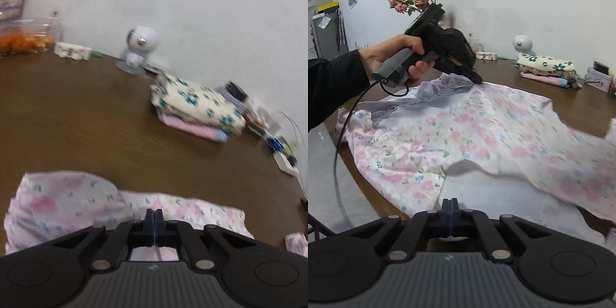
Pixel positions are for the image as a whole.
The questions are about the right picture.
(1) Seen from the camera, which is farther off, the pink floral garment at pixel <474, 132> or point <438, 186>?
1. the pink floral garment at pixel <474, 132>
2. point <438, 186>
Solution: 1.
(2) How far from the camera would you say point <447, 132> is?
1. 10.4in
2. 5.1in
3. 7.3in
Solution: 1.
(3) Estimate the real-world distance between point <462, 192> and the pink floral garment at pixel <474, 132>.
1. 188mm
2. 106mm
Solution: 2.
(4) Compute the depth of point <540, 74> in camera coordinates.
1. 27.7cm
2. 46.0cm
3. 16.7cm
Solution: 2.
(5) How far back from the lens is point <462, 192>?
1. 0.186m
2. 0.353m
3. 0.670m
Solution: 1.
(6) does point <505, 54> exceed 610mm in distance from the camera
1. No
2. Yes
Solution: 2.
